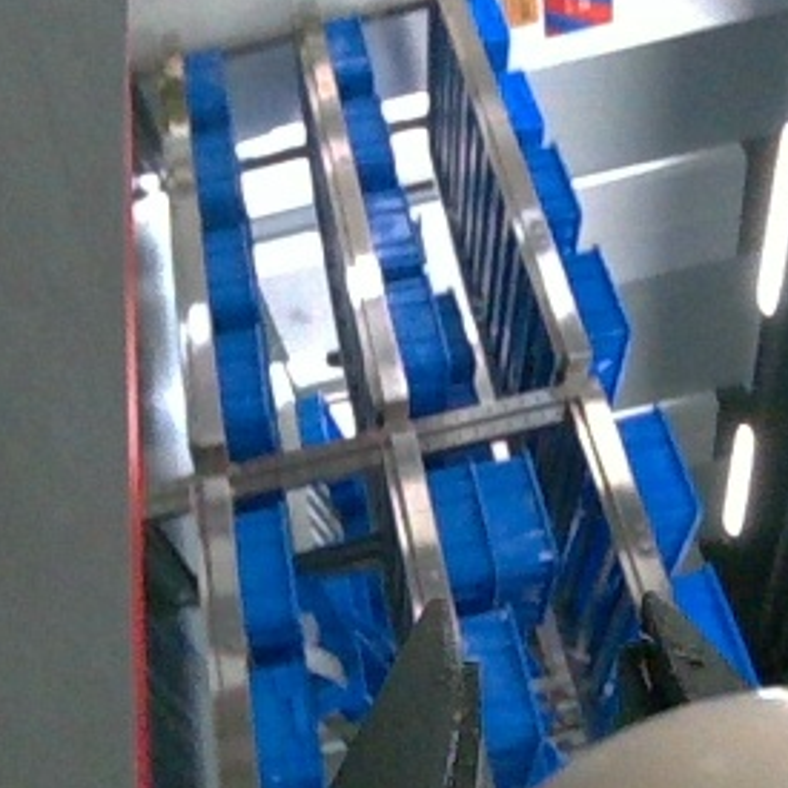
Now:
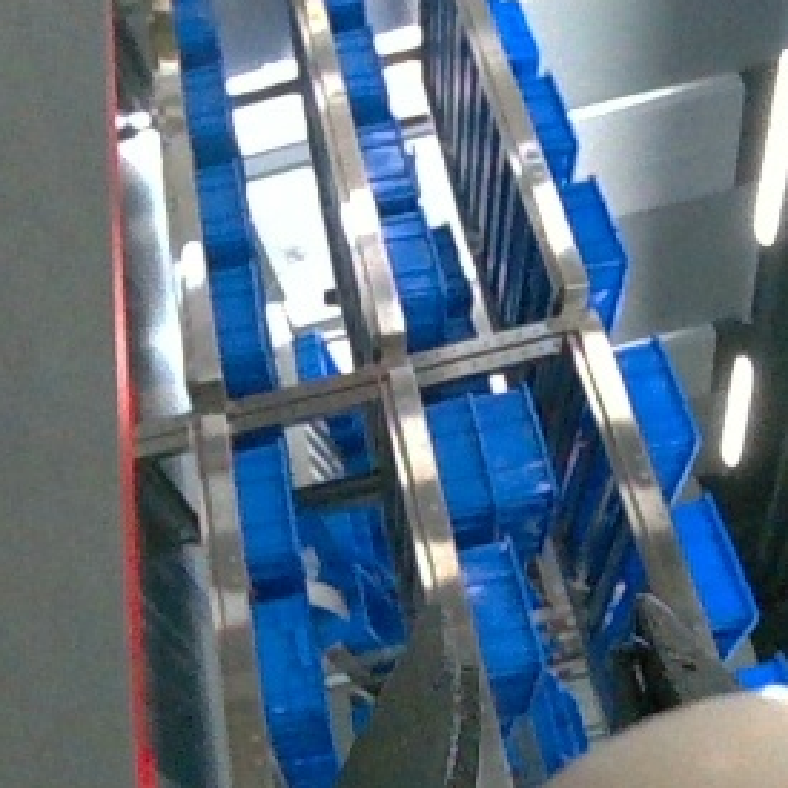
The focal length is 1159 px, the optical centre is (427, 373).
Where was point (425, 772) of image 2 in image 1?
on the gripper
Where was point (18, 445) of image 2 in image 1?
[28, 510]
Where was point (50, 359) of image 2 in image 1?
[60, 425]
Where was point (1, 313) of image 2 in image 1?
[14, 379]
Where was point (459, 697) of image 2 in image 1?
on the gripper
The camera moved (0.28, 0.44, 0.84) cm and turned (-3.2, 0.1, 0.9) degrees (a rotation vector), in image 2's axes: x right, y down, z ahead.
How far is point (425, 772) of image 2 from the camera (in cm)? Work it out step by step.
Same point in image 1: it moves with the camera, so can't triangulate
Depth by eye ≈ 9.1 cm
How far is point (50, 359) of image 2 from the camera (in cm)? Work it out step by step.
Same point in image 1: (60, 425)
Lens distortion: small
Corrected for the turn = (60, 425) rotated by (3.2, -0.1, -0.9) degrees = (59, 366)
Shift in x = 59 - 50 = 9 px, too small to triangulate
Depth by eye ≈ 66.0 cm
